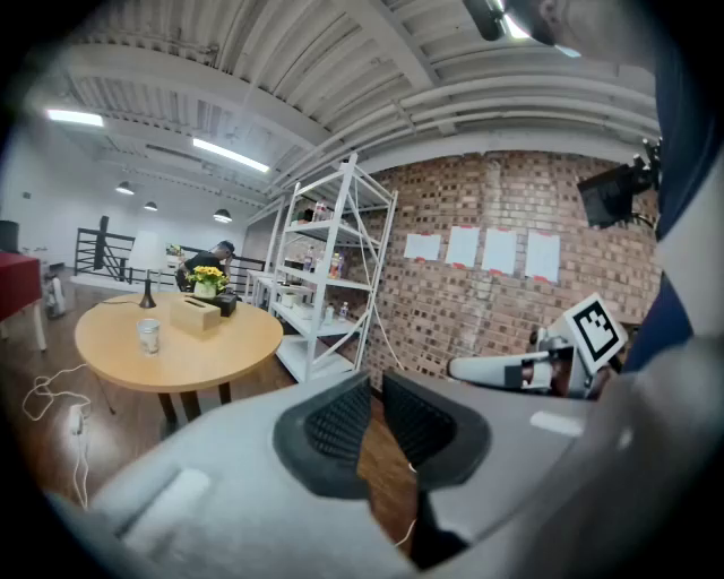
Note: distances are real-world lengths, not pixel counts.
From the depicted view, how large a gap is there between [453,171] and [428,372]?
1630 mm

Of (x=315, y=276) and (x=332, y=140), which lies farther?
(x=332, y=140)

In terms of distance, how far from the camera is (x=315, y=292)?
2.18 metres

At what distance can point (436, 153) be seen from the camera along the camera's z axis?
49.66 inches

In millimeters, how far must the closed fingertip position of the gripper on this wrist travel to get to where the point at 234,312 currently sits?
1041

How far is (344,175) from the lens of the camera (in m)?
1.11

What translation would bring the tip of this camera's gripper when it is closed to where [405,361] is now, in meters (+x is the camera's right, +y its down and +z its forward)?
(0.297, 0.523, 1.193)

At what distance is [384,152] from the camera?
1.68 metres

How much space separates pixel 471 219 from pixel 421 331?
2.984 ft

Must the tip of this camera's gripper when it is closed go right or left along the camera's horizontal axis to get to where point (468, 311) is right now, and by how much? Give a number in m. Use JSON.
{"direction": "right", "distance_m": 0.671}

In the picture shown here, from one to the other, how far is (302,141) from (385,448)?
10.019 feet

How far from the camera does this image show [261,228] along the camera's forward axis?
14.228 feet

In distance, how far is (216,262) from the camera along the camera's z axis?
4.630 ft

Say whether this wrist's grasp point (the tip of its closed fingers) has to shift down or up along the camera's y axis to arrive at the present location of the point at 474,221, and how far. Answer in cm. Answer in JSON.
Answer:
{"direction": "up", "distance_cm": 54.8}

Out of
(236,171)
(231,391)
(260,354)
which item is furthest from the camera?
(236,171)

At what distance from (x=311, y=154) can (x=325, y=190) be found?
90.6 cm

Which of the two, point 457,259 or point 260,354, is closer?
point 260,354

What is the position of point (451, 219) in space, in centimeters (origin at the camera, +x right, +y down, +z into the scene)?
(63.7, -53.3, 116.7)

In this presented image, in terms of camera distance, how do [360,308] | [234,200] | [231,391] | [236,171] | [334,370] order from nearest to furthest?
[231,391], [334,370], [360,308], [236,171], [234,200]

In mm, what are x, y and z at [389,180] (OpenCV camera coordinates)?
(227, -1137, 1584)

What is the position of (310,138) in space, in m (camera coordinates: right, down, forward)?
(-0.697, -1.852, 1.621)

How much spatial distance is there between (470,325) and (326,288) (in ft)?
5.21

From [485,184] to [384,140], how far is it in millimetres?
1044

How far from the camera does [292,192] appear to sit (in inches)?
127.74

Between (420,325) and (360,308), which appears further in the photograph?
(360,308)

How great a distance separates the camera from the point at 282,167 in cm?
271.2

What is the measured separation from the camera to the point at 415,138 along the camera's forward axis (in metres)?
1.42
